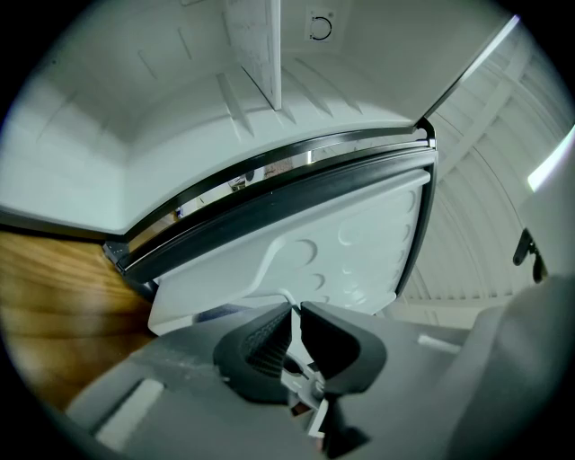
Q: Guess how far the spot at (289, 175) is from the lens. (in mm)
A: 105 millimetres
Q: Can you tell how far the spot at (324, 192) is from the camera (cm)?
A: 10.9 centimetres
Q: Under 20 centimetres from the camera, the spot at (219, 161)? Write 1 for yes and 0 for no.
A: 1
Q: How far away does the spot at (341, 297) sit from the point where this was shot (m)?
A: 0.237 metres
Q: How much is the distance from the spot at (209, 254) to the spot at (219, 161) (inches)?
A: 3.2 inches
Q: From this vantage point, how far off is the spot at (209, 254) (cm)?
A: 10.5 centimetres
